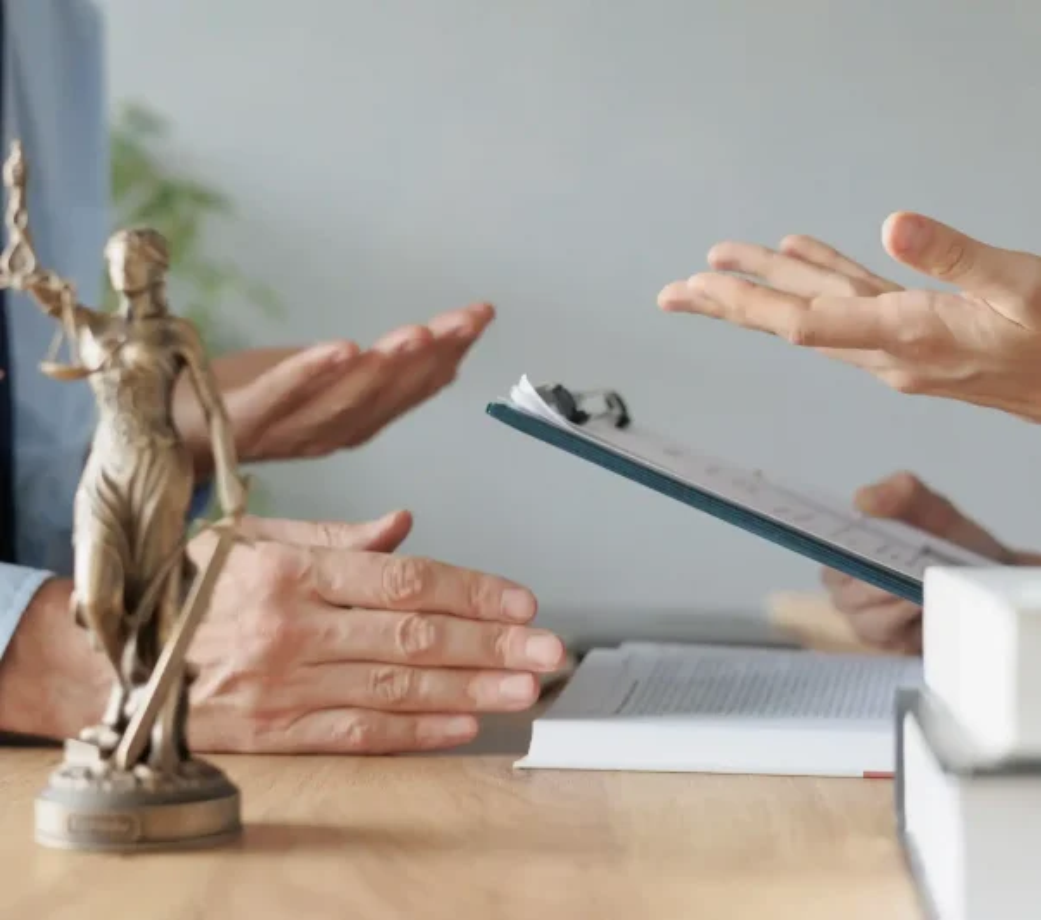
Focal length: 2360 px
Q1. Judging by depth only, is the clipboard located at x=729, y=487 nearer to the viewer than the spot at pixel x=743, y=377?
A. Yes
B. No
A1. A

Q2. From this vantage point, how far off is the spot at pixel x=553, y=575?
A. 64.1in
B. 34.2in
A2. A

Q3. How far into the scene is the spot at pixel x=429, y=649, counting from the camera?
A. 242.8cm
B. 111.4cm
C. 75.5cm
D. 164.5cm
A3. B

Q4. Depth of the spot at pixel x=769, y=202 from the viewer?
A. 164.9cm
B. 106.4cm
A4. A

